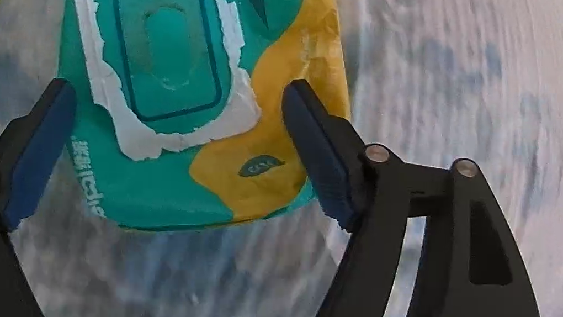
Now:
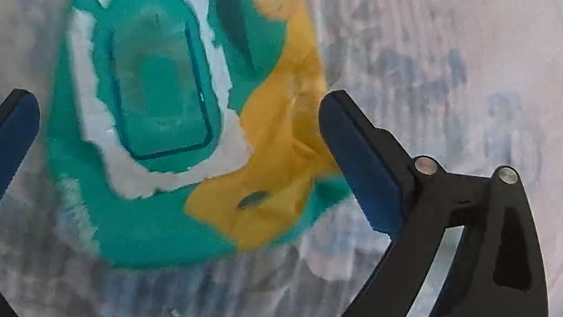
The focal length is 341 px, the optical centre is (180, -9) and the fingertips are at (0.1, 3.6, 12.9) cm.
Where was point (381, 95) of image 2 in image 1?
[419, 84]
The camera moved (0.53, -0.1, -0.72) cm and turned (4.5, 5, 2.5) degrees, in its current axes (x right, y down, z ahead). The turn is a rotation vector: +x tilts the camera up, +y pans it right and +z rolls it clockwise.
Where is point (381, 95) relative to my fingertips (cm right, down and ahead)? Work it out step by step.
Same point in image 1: (419, 84)
Lens distortion: too large to triangulate
Depth by eye ≈ 14.3 cm
Right of the camera ≈ 10.1 cm
Down from the camera ≈ 5.2 cm
From the fingertips = (right, down, depth) - fingertips = (10.1, 5.2, 14.3) - (0.1, 3.6, 12.9) = (10.0, 1.6, 1.4) cm
Is that point where the fingertips would close? no
